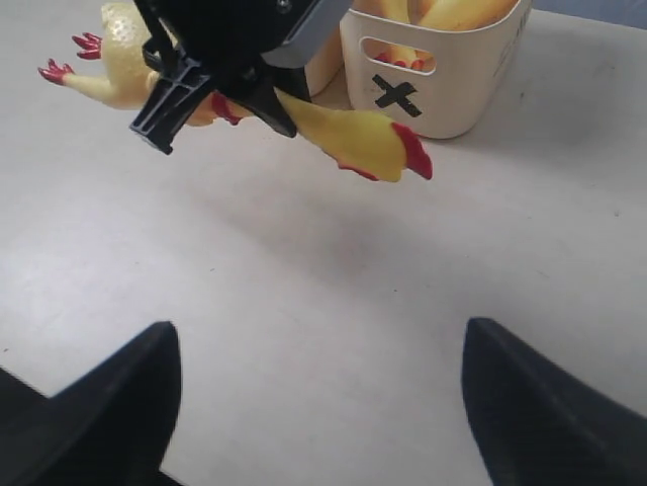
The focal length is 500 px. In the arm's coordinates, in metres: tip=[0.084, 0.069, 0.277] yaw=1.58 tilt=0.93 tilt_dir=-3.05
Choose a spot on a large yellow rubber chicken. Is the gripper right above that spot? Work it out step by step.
Large yellow rubber chicken: at (367, 144)
Where the gripper would land: (356, 484)
Gap right in the image: about 0.018 m
Gap up in the image: about 0.167 m
Image right, in the arm's axes = (cos(yaw), sin(yaw)) = (cos(1.58), sin(1.58)) = (-0.009, 1.000)
Image up, in the arm's axes = (-sin(yaw), cos(yaw)) = (-1.000, -0.009)
Move = gap right * image right + gap up * image up = 0.018 * (-0.009, 1.000) + 0.167 * (-1.000, -0.009) = (-0.167, 0.016) m
Goal = tip + move = (0.084, 0.069) + (-0.167, 0.016) = (-0.083, 0.085) m
Distance to move = sqrt((-0.167)^2 + 0.016^2) = 0.168 m
Lined up (within 0.02 m)? 0.168 >= 0.02, so no
